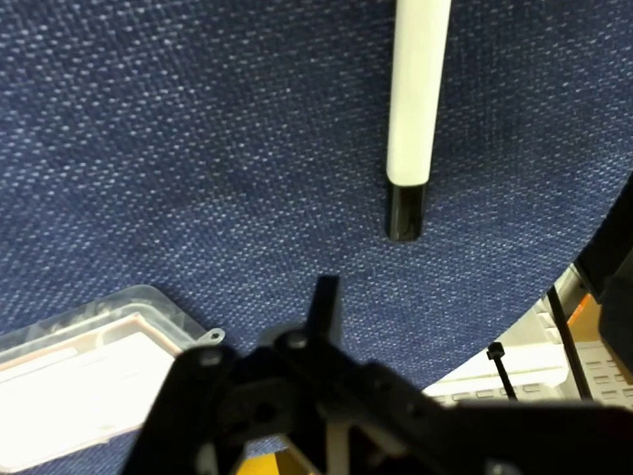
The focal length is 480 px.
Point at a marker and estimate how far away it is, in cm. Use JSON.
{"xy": [417, 99], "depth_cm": 19.0}
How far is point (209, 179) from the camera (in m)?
0.21
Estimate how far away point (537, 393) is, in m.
1.27
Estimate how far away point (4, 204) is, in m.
0.20
